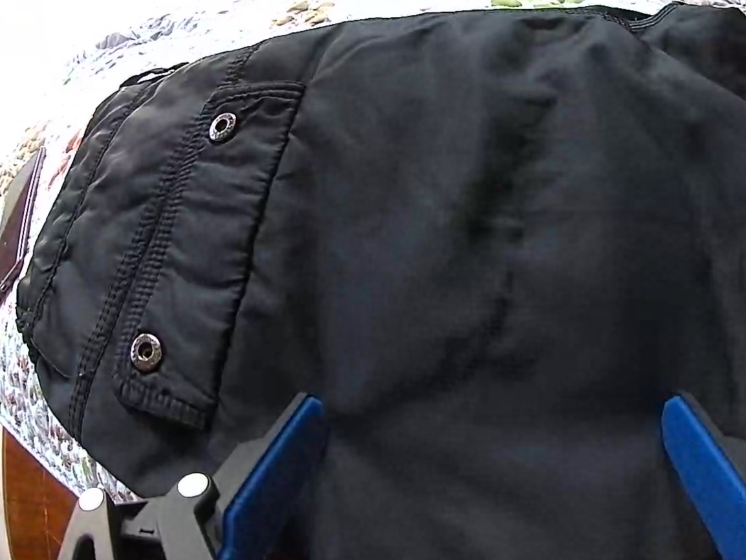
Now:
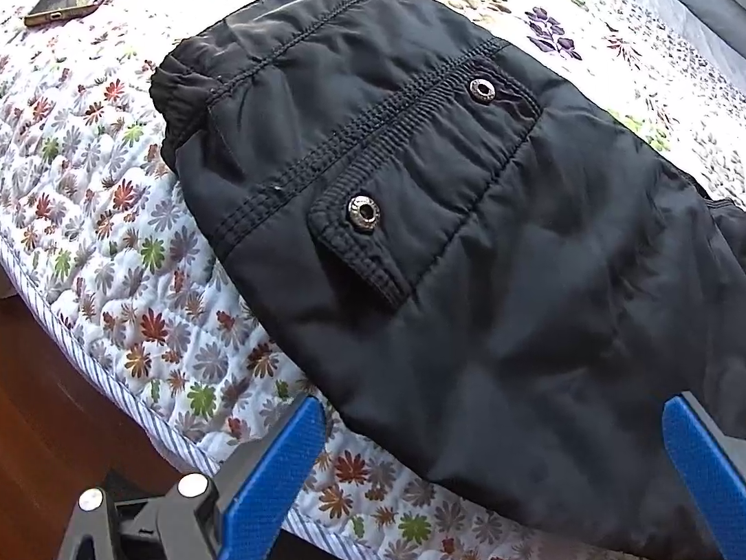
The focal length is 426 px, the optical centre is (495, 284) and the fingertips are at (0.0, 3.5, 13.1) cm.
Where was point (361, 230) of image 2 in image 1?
[146, 371]
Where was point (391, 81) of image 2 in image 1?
[142, 194]
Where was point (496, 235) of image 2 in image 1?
[278, 284]
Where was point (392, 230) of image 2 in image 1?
[174, 349]
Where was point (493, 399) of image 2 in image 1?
[355, 471]
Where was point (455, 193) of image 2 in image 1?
[222, 266]
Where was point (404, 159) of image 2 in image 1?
[172, 265]
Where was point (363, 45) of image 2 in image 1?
[111, 182]
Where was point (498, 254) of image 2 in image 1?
[296, 300]
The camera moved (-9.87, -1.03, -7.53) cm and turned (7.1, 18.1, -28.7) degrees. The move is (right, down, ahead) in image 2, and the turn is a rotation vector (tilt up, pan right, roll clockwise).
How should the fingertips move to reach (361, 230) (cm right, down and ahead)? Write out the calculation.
Match in image 1: (146, 371)
Lens distortion: too large to triangulate
Estimated depth ~ 13.6 cm
Right of the camera ~ -4.5 cm
Down from the camera ~ -1.8 cm
Offset = (right, down, depth) - fingertips = (-4.5, -1.8, 13.6) - (0.0, 3.5, 13.1) = (-4.5, -5.3, 0.5) cm
If I closed now, would that point be between the fingertips? no
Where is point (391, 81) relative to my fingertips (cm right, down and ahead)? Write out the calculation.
Match in image 1: (142, 194)
Lens distortion: too large to triangulate
Estimated depth ~ 16.1 cm
Right of the camera ~ -4.4 cm
Down from the camera ~ -8.5 cm
Offset = (right, down, depth) - fingertips = (-4.4, -8.5, 16.1) - (0.0, 3.5, 13.1) = (-4.4, -12.0, 3.0) cm
If I closed now, would that point be between the fingertips? no
